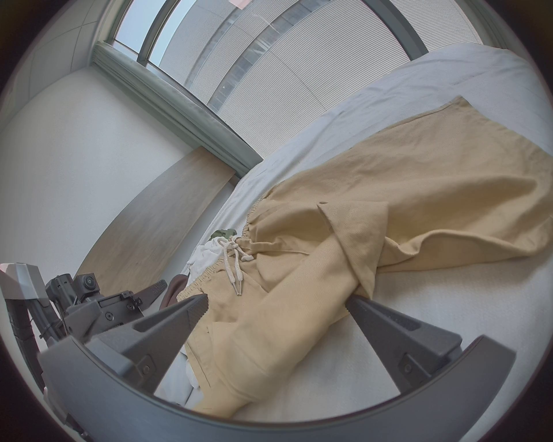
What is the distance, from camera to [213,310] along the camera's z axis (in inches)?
7.81

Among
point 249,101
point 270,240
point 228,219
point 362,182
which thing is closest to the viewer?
point 362,182

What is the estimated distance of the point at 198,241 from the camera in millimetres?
875

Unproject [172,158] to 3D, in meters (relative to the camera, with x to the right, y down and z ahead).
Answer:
(-0.797, -0.487, 0.955)

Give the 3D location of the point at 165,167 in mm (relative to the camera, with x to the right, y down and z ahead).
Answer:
(-803, -398, 898)

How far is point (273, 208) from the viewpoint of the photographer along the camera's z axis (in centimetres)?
22.5

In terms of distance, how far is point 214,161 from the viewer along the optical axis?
1160mm

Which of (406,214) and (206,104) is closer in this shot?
(406,214)

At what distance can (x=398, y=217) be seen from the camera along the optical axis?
88mm

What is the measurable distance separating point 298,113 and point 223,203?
0.857m

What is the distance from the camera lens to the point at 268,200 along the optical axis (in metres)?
0.338

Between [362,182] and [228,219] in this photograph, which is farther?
[228,219]

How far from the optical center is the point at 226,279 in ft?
0.749

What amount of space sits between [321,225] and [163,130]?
151.8 cm

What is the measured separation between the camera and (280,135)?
3.343 ft

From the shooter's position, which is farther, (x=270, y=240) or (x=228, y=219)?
(x=228, y=219)

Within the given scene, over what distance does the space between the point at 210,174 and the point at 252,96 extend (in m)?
0.679

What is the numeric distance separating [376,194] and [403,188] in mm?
22

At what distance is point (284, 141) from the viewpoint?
1035mm

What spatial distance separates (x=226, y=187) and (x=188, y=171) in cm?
33.1

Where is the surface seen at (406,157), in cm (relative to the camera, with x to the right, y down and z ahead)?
(15.0, -7.3, 12.7)

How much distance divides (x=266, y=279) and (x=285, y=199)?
0.161 meters

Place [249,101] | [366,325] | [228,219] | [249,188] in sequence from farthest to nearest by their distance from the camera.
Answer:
[249,101] > [249,188] > [228,219] > [366,325]
